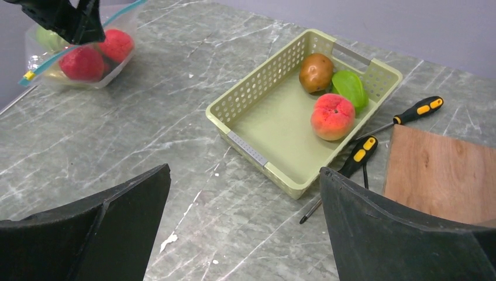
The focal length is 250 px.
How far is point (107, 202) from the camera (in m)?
0.088
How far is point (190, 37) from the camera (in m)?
0.657
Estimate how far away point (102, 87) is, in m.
0.582
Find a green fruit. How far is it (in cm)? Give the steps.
Location: (347, 83)
Opposite edges: (333, 74), (367, 104)
Size in pixels = √((367 − 333)² + (104 − 74)²) = 45 px
Real size ≈ 8.8 cm
Distance from the camera = focal length × real size ÷ size in pixels = 250 × 8.8 ÷ 45 = 48.9 cm
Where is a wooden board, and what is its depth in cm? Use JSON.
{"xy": [441, 167], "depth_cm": 42.1}
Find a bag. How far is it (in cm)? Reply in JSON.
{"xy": [85, 65], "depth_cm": 48.8}
